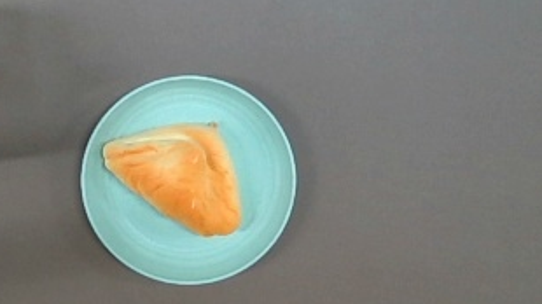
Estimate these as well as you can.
Can you estimate how wide the green plate actually is, in centimetres? Tell me briefly.
Probably around 20.0 cm.
the depth at the green plate, in centimetres? Tell me briefly.
Roughly 64.8 cm.
